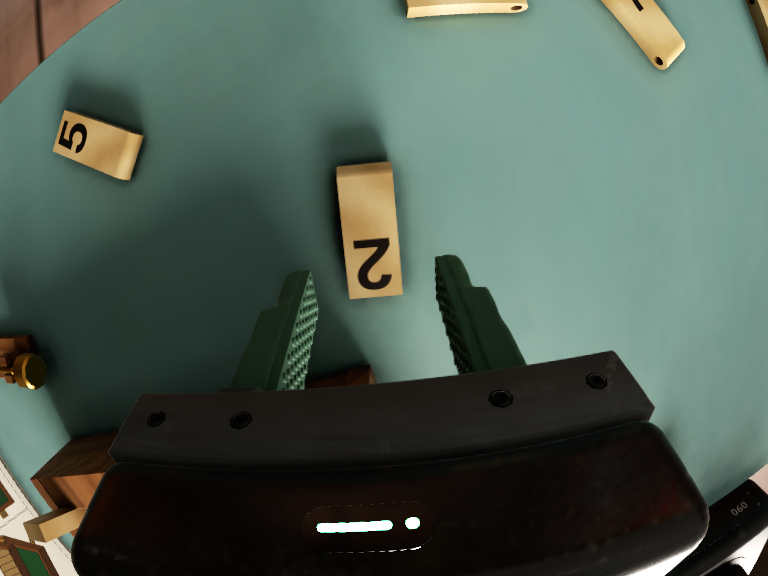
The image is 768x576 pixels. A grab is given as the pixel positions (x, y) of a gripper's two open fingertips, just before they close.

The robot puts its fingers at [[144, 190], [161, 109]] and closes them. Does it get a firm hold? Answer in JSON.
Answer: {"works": false, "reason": "slips"}

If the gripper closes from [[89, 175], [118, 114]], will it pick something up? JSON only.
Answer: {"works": true}

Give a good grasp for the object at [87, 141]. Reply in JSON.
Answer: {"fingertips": [[90, 181], [113, 106]]}

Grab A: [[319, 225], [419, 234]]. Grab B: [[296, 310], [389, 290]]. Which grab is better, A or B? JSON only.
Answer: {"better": "A", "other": "finger_hits_object"}

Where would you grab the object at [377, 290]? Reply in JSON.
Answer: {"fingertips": [[323, 233], [417, 225]]}

